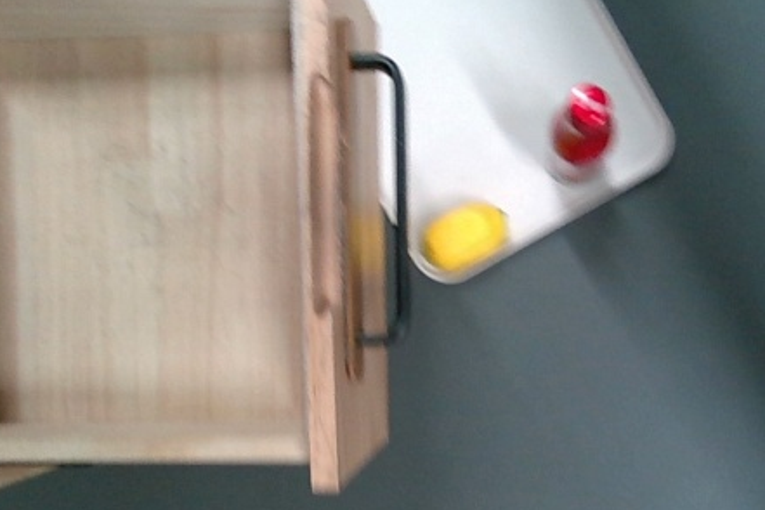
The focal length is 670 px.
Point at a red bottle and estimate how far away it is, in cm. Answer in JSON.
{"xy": [585, 122], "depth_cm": 51.2}
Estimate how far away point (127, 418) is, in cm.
42.2
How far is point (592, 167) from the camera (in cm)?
58.2
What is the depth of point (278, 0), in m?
0.37
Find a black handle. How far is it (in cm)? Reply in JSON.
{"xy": [365, 61], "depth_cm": 35.6}
